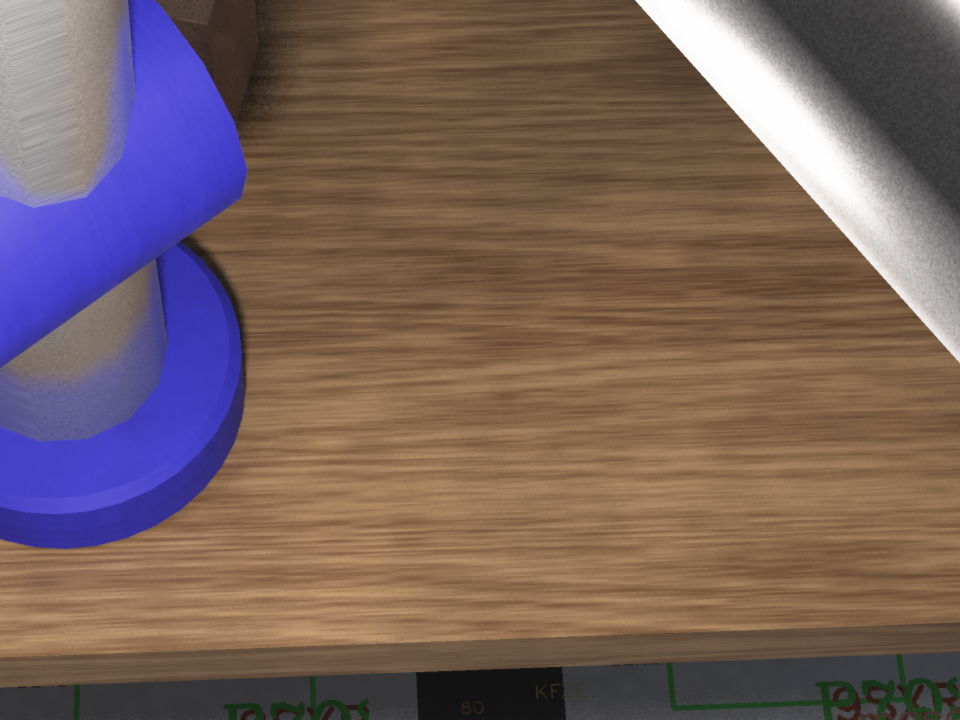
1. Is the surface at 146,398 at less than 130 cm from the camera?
Yes.
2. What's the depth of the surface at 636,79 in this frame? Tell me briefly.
Approximately 103.5 cm.
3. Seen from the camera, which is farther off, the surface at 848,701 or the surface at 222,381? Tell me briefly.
The surface at 848,701, by depth.
